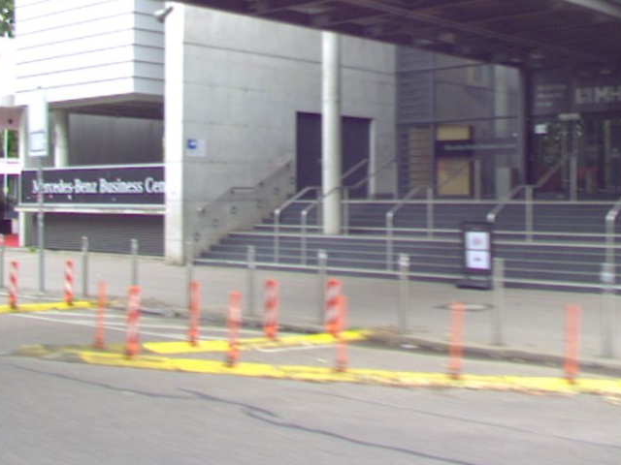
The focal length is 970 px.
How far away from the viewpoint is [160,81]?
2577 centimetres

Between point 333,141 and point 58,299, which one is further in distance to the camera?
point 333,141

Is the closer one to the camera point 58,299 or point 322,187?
point 58,299

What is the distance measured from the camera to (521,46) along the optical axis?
70.3ft

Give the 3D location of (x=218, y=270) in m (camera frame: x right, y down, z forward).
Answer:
(-2.05, 0.82, 21.72)

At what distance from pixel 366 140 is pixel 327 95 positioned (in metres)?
6.20

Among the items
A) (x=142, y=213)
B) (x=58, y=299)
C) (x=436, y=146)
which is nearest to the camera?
(x=58, y=299)

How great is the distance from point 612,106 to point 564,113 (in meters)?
1.29

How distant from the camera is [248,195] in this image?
78.8 ft

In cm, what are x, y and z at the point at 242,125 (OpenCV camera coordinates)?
(-169, -258, 2378)

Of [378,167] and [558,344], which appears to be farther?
[378,167]

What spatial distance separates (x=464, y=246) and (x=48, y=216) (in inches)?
608

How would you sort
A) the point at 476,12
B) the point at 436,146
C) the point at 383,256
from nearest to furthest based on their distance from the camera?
the point at 476,12 → the point at 383,256 → the point at 436,146

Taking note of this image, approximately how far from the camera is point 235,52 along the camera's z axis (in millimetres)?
23564

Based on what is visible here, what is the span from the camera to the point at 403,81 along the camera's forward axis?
2865 centimetres

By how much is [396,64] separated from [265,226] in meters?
7.27

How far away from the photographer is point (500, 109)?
2696 centimetres

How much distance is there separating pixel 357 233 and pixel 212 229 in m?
3.65

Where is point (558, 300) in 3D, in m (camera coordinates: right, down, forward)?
(3.95, 1.04, 15.47)

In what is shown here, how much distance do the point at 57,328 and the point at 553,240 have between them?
10.1 m

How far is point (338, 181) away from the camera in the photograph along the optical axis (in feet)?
70.8

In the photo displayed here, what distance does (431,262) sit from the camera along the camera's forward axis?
18.8 metres

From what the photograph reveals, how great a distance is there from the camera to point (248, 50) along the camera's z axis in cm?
2388
